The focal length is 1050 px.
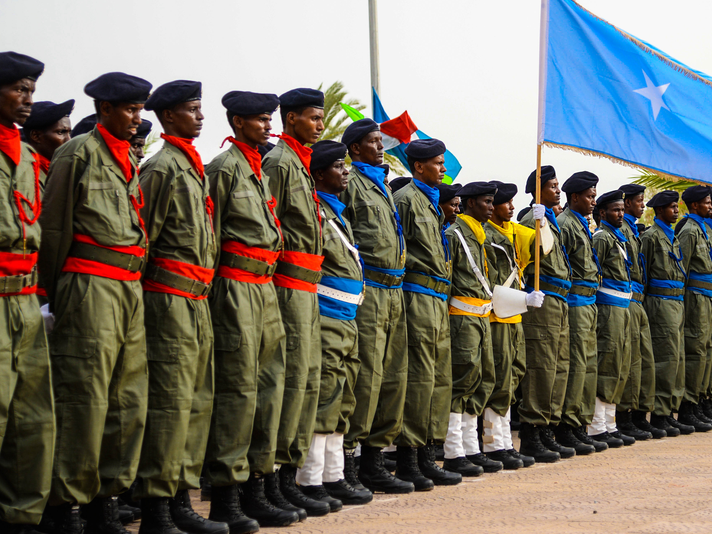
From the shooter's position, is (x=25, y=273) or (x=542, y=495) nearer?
(x=25, y=273)

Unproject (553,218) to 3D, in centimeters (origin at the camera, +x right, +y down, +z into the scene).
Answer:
(178, -43, 937)

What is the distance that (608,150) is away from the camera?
8906 millimetres

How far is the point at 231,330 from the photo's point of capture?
5.49 metres

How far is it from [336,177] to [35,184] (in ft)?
7.28

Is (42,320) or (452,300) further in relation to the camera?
(452,300)

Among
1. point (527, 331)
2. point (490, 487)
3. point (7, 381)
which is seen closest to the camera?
point (7, 381)

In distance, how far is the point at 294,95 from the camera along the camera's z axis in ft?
20.9

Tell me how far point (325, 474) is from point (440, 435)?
3.92 ft

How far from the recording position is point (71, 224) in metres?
4.84

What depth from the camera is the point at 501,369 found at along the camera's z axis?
27.0ft

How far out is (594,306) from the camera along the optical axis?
9528 millimetres

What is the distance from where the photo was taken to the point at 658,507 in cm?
613

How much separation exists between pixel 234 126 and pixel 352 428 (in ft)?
6.78

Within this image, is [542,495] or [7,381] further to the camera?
[542,495]

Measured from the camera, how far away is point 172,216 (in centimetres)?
526

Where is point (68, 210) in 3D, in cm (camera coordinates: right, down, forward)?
(-131, -26, 485)

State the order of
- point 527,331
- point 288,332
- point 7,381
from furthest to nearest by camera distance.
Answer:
1. point 527,331
2. point 288,332
3. point 7,381

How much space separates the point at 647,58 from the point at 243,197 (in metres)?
5.21

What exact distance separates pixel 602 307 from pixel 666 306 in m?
1.30

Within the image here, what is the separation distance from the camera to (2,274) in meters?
4.53

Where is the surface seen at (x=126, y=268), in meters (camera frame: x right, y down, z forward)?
(-1.07, 0.01, 4.92)

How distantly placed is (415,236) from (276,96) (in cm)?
187
